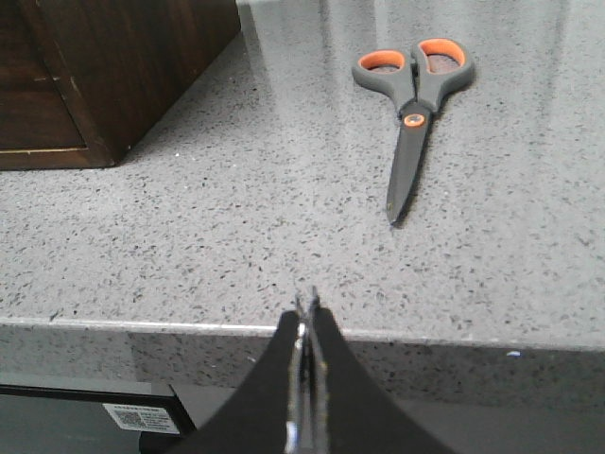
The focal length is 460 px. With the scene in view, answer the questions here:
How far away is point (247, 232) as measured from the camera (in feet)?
0.712

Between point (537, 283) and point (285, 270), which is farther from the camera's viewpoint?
point (285, 270)

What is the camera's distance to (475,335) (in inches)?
6.12

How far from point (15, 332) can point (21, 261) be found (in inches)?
1.63

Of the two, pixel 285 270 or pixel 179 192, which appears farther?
pixel 179 192

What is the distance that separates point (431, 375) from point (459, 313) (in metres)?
0.025

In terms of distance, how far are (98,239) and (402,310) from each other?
15.2cm

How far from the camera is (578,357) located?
0.487 ft

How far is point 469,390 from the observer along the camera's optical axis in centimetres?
16.8

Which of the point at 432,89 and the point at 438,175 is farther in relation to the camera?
the point at 432,89

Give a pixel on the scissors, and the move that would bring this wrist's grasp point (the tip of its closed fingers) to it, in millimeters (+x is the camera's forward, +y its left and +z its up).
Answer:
[413,114], offset (147, -60, 90)

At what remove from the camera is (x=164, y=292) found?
0.634 ft

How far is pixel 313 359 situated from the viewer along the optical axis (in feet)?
0.302

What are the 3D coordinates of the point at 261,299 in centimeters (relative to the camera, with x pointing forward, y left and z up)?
(18.2, 1.8, -3.2)

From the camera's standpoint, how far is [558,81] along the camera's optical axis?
28.5 centimetres

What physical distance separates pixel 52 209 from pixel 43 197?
0.018 m

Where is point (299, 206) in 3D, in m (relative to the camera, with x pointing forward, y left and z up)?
(0.226, 0.003, 0.005)

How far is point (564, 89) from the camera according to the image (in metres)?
0.276
